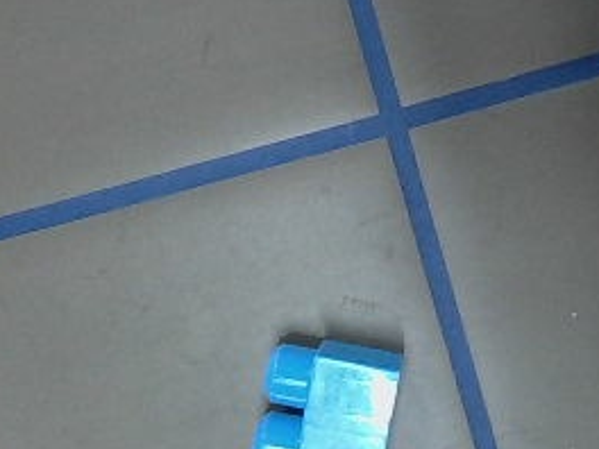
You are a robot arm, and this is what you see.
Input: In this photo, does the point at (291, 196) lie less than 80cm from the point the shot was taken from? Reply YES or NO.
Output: YES
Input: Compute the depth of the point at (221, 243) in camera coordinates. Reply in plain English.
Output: I'd say 46.7cm.
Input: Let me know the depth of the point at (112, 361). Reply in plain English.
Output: Its depth is about 48.0cm.
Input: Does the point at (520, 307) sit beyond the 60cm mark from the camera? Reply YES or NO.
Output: NO
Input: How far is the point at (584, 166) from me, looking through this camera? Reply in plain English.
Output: I'd estimate 44.4cm.
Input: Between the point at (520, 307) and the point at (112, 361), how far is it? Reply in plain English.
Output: Best guess: 18.2cm.
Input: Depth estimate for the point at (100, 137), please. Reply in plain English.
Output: Its depth is about 46.5cm.
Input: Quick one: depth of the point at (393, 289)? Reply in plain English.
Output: It's 46.1cm away.
